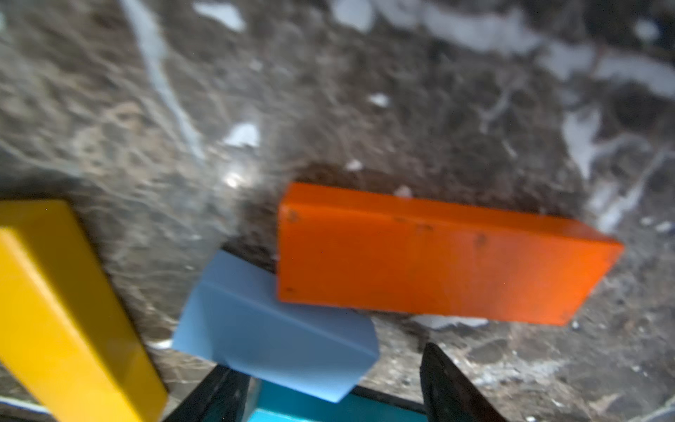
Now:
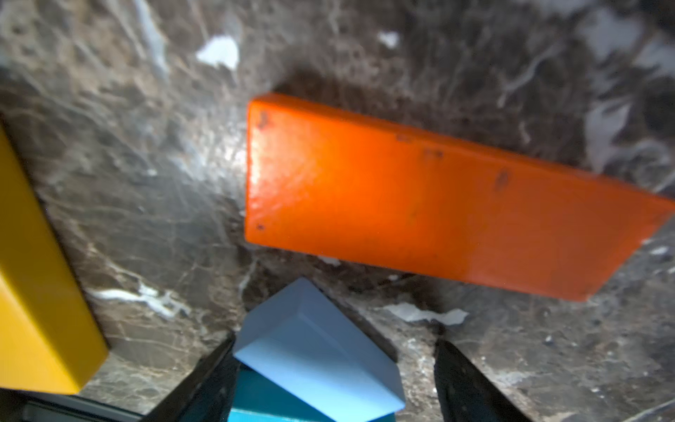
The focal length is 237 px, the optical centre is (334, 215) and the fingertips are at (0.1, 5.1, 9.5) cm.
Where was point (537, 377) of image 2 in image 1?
[573, 363]
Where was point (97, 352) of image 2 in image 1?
[159, 397]
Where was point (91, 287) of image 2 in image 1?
[150, 340]
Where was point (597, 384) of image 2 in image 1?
[637, 362]
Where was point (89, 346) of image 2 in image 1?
[152, 392]
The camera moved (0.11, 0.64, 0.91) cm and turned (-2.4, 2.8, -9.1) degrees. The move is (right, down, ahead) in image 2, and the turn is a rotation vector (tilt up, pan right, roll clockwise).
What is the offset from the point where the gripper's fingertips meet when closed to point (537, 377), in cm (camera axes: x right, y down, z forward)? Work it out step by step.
Same point in image 1: (573, 363)
Lens distortion: small, but non-square pixels can throw off triangulation
Depth ≈ 10.4 cm
Right of the camera ≈ 9.0 cm
Down from the camera ≈ 6.6 cm
From the fingertips = (right, down, depth) - fingertips = (9.0, 6.6, 10.4) - (0.1, 5.1, 9.5) = (8.9, 1.5, 0.9) cm
Between the fingers? no
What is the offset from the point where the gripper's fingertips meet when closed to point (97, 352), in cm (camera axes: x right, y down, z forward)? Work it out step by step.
Same point in image 1: (159, 397)
Lens distortion: small, but non-square pixels can throw off triangulation
Depth ≈ 8.8 cm
Right of the camera ≈ -8.8 cm
Down from the camera ≈ 4.8 cm
From the fingertips = (right, down, depth) - fingertips = (-8.8, 4.8, 8.8) - (0.1, 5.1, 9.5) = (-8.9, -0.3, -0.7) cm
Between the fingers? no
